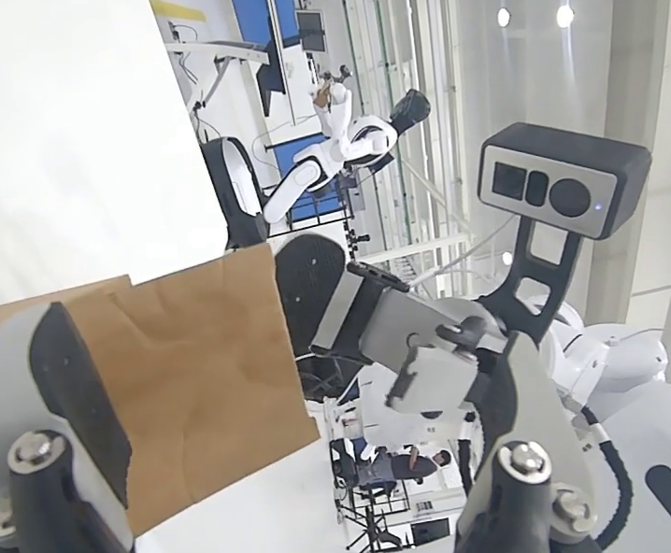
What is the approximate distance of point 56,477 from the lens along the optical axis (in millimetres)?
65

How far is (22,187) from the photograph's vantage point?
0.25 m

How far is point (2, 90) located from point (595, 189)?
319 millimetres

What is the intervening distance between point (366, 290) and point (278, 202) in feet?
9.24

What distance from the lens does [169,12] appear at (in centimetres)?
308.2

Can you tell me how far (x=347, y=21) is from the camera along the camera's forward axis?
630.4 cm

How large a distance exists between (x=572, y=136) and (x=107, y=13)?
1.465 feet

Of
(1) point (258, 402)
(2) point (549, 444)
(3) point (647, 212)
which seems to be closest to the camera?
(2) point (549, 444)

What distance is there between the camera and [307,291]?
232 millimetres

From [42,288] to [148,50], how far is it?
41.3 cm

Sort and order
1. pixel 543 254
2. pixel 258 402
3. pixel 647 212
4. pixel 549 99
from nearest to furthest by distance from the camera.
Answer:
pixel 258 402 → pixel 543 254 → pixel 647 212 → pixel 549 99

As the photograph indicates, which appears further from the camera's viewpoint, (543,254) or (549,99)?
(549,99)

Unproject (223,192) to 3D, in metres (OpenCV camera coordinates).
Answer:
(-0.655, -0.495, 2.634)

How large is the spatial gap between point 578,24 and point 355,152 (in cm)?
403.1

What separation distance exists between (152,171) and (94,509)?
45.3 centimetres

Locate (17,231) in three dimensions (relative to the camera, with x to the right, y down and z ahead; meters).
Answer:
(-0.176, -0.026, 0.231)

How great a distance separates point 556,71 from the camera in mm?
5562

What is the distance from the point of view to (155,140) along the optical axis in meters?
0.50

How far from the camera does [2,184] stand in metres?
0.23

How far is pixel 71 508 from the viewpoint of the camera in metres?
0.06

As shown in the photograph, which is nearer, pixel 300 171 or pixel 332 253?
pixel 332 253

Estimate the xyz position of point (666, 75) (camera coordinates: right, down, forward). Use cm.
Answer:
(308.2, -188.0, 442.2)
